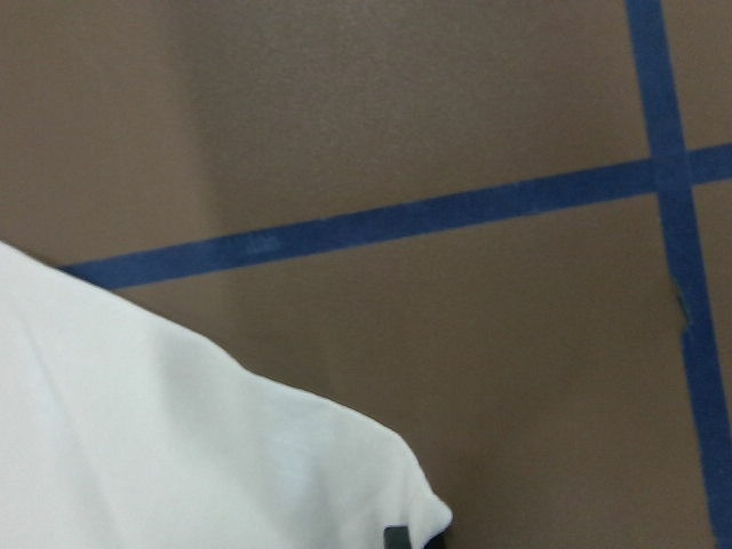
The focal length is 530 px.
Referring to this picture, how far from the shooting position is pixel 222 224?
16.2cm

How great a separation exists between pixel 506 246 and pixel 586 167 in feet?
0.108

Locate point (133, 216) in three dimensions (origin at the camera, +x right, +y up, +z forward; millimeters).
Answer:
(-73, 17, 164)

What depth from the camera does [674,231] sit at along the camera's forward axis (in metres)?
0.156

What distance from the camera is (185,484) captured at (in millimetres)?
164

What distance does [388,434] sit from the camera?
0.160 m

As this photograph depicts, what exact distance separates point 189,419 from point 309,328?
47 millimetres

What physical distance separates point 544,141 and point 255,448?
0.419 ft

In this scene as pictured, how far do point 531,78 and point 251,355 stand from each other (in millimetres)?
119

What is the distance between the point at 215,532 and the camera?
16.4 centimetres

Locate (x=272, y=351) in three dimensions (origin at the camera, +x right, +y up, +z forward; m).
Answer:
(-0.029, -0.024, 0.164)

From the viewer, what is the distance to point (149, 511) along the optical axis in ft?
0.541

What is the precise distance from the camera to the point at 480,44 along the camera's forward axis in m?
0.156

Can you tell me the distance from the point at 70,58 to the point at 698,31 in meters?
0.188

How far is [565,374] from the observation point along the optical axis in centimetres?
15.9

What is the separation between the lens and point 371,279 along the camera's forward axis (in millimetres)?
161

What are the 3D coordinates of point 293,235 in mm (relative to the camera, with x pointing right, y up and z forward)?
(-23, 12, 162)

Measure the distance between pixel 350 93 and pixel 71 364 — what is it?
121 mm
